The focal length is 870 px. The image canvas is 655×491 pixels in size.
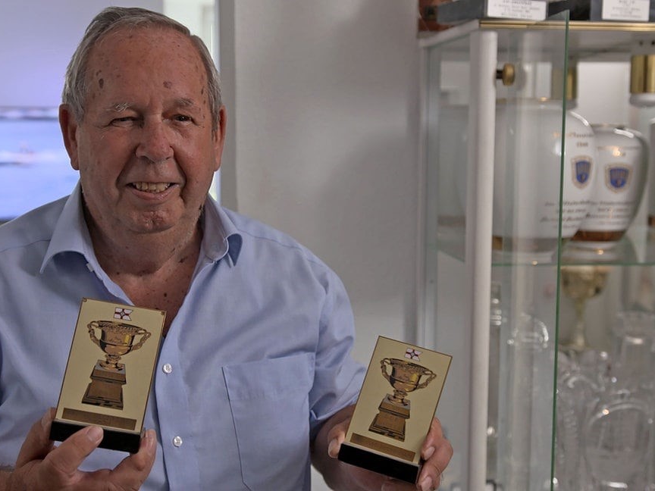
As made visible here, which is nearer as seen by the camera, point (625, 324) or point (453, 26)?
point (453, 26)

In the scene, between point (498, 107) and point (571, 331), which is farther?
point (571, 331)

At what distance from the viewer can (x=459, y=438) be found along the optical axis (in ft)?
5.00

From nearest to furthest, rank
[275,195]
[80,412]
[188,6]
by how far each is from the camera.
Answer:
[80,412]
[275,195]
[188,6]

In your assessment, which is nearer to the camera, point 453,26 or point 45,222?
point 45,222

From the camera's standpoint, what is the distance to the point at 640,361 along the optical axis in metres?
1.78

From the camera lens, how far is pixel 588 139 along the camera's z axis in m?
1.50

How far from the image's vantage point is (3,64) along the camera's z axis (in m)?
5.49

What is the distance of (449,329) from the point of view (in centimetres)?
162

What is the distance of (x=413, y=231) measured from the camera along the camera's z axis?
5.94ft

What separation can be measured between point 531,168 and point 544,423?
0.42 metres

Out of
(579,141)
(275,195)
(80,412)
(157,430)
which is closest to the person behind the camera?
(80,412)

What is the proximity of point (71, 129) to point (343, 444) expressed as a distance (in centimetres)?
60

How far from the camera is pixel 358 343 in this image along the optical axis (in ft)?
5.94

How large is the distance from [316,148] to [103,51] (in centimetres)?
63

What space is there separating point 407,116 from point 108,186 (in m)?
0.77

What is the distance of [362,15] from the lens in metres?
1.74

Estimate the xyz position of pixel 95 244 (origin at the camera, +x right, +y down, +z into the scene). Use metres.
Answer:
(-0.35, 0.00, 1.31)

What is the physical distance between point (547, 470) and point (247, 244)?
2.03ft

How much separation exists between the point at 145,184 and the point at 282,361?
1.16ft

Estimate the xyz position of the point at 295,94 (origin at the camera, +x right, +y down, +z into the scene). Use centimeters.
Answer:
(-6, -30, 173)

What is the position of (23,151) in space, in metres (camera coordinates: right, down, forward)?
(-1.94, -0.60, 5.46)

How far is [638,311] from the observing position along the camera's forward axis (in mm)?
1984
